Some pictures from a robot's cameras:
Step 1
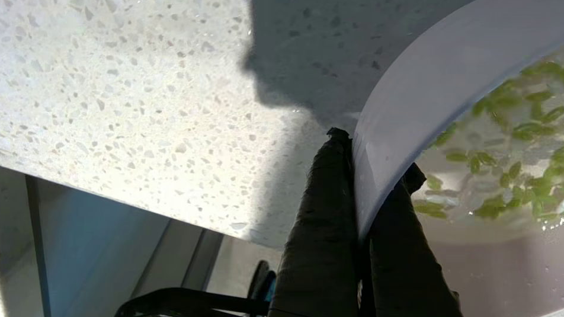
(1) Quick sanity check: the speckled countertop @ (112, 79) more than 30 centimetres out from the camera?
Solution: No
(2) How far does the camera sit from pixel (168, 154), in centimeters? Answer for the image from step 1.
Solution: 19.7 centimetres
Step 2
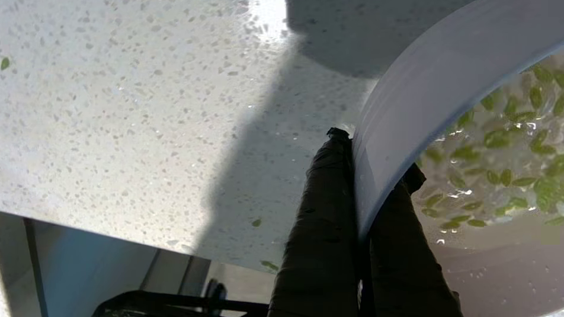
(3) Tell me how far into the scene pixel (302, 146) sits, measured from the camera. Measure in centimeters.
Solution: 26.3 centimetres
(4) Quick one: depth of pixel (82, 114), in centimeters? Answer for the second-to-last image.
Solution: 18.7 centimetres
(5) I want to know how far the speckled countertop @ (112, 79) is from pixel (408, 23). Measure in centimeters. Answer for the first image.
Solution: 12.6 centimetres
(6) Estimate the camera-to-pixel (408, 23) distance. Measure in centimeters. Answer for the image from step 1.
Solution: 14.6 centimetres
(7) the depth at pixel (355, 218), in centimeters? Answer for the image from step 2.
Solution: 9.8 centimetres
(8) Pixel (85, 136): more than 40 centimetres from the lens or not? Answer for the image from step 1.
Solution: No
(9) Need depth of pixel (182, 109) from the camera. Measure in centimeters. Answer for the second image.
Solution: 25.1 centimetres
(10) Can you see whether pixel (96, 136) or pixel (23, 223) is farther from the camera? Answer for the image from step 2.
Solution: Pixel (23, 223)
